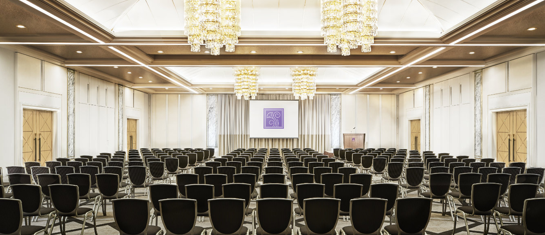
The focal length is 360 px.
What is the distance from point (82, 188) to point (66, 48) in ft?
17.8

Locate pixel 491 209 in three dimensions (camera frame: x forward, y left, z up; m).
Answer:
(5.06, -3.11, -1.30)

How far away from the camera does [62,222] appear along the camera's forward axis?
533 cm

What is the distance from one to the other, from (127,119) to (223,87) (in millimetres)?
5041

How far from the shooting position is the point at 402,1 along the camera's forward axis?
26.3 feet

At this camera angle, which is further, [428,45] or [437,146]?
[437,146]

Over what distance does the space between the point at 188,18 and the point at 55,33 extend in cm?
428

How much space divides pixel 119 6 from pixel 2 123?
463 centimetres

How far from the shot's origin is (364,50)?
668cm

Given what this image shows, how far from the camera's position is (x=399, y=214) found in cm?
388

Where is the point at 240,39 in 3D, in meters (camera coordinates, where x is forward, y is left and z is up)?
(8.95, 0.80, 1.96)

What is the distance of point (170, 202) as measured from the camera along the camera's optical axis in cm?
380

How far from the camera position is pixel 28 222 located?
5654mm

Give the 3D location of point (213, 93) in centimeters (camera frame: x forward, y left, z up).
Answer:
(2045, 340, 138)

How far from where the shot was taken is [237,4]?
244 inches

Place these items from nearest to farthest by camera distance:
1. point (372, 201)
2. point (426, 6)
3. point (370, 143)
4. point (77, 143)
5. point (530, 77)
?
1. point (372, 201)
2. point (426, 6)
3. point (530, 77)
4. point (77, 143)
5. point (370, 143)

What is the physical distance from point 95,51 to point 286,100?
11.4 m

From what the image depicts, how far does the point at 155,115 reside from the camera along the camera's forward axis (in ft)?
68.2

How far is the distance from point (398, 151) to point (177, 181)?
28.3 feet

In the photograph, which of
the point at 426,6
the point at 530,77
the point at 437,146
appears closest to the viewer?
the point at 426,6

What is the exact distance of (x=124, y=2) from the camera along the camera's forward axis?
7696 millimetres

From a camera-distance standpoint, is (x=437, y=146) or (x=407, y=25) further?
(x=437, y=146)

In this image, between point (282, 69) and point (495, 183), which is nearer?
point (495, 183)
